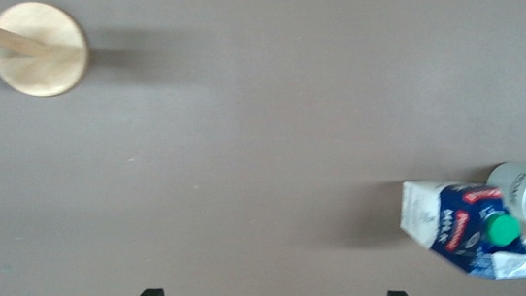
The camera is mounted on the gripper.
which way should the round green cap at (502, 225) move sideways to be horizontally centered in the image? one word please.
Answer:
left
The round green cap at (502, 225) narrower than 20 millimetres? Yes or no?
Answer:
No
